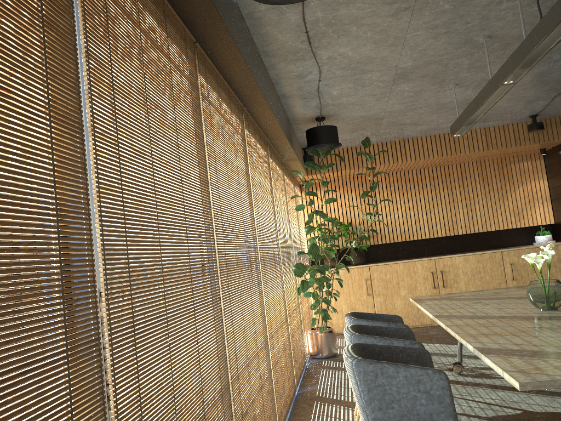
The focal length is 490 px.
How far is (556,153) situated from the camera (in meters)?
9.07

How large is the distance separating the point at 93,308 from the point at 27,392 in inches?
14.6

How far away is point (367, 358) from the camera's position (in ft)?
11.8

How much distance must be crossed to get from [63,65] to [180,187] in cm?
104

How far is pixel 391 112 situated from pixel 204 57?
14.0 ft

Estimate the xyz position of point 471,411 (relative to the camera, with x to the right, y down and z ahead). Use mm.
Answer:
(1771, 1862, 4493)

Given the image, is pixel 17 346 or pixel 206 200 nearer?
pixel 17 346

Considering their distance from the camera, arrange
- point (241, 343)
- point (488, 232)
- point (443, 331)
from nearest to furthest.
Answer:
1. point (241, 343)
2. point (443, 331)
3. point (488, 232)

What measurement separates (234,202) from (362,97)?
10.2 feet

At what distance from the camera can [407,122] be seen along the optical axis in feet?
25.3

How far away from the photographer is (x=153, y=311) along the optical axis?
77.2 inches

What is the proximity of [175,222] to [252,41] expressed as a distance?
7.44 ft

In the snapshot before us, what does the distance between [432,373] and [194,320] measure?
60.0 inches

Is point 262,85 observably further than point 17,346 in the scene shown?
Yes

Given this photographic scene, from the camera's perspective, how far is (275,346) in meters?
4.73

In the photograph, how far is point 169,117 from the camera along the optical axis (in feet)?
8.05

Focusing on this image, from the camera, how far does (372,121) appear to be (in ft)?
24.3

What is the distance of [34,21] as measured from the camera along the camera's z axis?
4.58ft

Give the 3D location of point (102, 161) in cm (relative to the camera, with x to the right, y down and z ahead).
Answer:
(-62, -17, 169)

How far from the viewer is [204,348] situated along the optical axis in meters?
2.54

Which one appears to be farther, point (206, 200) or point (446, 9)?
point (446, 9)

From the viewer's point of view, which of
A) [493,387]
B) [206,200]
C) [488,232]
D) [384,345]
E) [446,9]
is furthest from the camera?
[488,232]

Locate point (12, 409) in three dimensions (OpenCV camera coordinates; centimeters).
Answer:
(-61, 46, 111)
